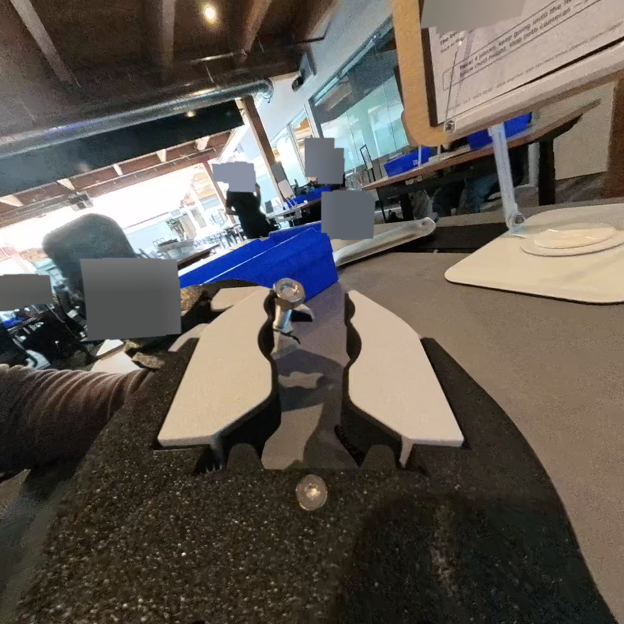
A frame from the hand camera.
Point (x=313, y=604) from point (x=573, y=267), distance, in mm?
approx. 336 mm
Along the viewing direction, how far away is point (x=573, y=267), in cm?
approx. 24.8 cm
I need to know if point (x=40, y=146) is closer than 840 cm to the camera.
yes
